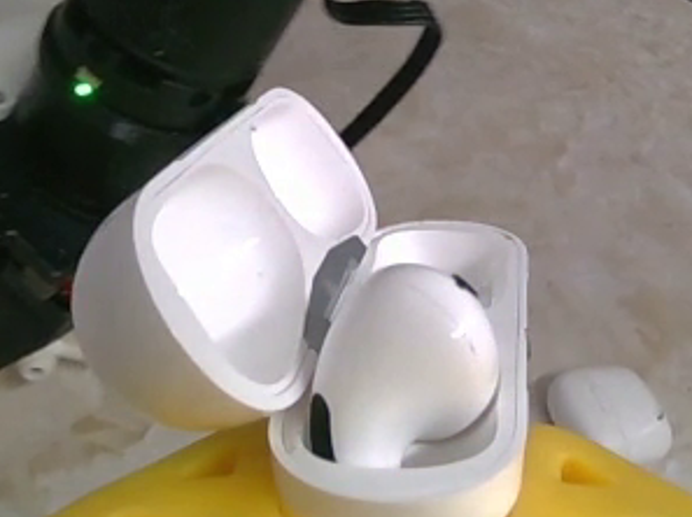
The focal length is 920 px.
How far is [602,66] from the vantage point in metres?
0.615

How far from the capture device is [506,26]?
2.044 ft

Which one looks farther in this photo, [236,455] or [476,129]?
[476,129]

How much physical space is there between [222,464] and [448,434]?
0.021 metres

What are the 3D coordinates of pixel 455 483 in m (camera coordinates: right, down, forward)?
(0.008, 0.017, 0.070)

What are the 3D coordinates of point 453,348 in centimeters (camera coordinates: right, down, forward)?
(0.8, 0.7, 7.3)

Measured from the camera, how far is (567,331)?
0.425 meters

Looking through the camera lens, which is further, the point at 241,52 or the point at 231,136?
the point at 241,52

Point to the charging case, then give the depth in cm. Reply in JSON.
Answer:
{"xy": [397, 513], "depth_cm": 6.9}

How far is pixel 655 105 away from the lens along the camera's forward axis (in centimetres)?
59.0

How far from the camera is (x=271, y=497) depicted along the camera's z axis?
76mm

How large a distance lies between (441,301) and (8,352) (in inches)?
9.91

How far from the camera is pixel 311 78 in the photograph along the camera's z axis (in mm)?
526

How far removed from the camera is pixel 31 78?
0.845 feet

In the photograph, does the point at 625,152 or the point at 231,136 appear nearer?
the point at 231,136

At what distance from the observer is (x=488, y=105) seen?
545 mm

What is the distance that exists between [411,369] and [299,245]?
2.4 centimetres
